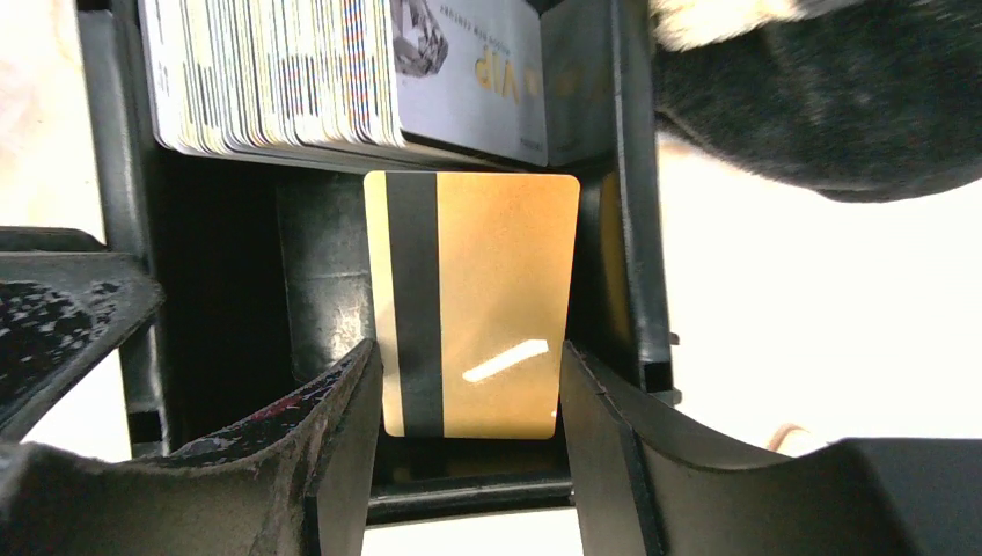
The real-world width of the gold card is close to 5.3 centimeters.
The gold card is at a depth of 13.5 centimeters.
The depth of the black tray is 10.2 centimeters.
